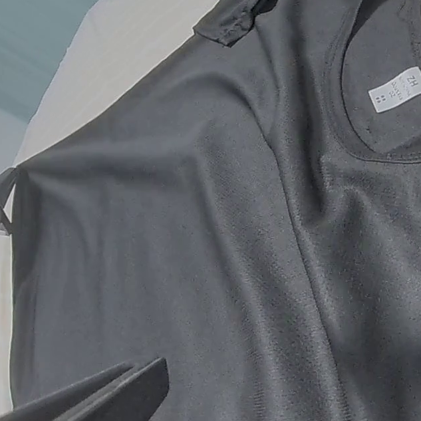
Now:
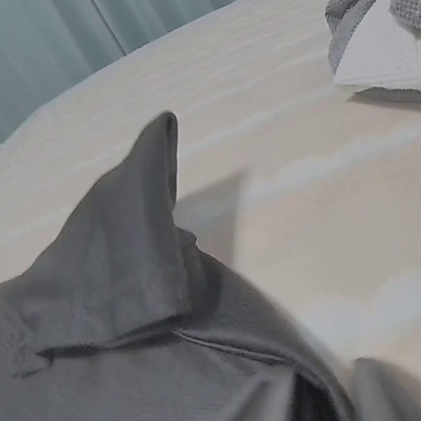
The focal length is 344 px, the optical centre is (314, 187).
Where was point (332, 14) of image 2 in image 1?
out of view
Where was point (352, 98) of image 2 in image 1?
out of view
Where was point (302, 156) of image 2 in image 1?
out of view
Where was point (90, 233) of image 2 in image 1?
out of view
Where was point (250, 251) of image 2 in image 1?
out of view
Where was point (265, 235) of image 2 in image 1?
out of view
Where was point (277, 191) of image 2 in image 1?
out of view
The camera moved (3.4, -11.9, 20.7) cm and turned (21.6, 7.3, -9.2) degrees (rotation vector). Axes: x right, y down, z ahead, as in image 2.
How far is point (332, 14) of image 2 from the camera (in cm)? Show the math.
Same point in image 1: out of view, so can't triangulate
Estimated depth ≈ 27.1 cm
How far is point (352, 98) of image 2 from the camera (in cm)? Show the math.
Same point in image 1: out of view, so can't triangulate
Estimated depth ≈ 19.4 cm
